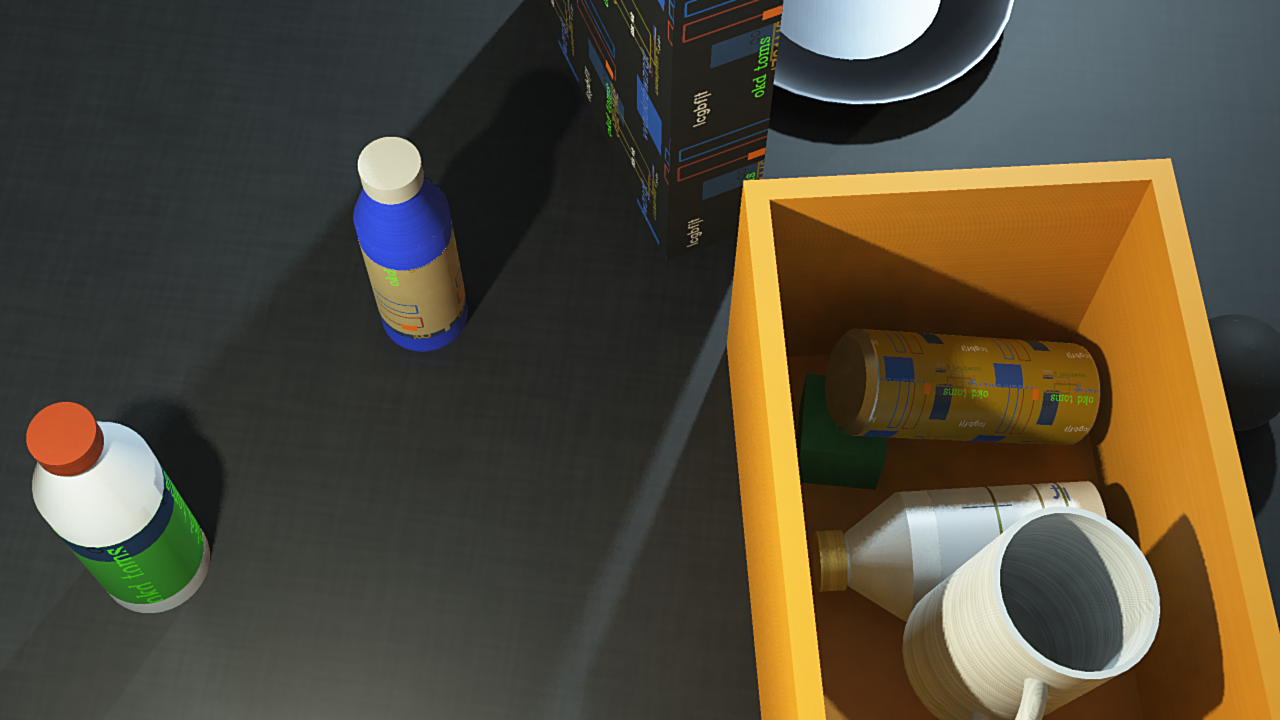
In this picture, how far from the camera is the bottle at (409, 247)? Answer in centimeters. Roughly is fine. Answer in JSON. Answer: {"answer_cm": 86}
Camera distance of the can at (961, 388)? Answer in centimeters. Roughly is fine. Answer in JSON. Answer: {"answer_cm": 85}
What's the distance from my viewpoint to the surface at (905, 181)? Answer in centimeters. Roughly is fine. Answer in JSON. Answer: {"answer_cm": 81}
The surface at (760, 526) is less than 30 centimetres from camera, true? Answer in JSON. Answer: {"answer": false}
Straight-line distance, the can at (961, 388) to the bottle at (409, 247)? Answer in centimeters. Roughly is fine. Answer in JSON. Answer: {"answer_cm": 28}
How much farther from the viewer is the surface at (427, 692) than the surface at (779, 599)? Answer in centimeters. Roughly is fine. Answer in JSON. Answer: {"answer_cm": 13}
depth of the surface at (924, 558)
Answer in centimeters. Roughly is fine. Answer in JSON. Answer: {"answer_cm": 84}
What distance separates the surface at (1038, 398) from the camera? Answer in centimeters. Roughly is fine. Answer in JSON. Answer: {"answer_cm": 87}
